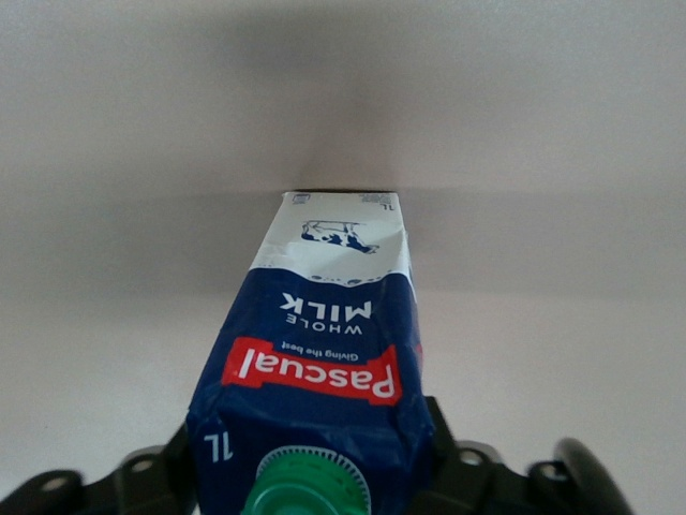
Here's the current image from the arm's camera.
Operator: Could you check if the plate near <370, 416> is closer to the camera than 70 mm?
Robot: Not visible.
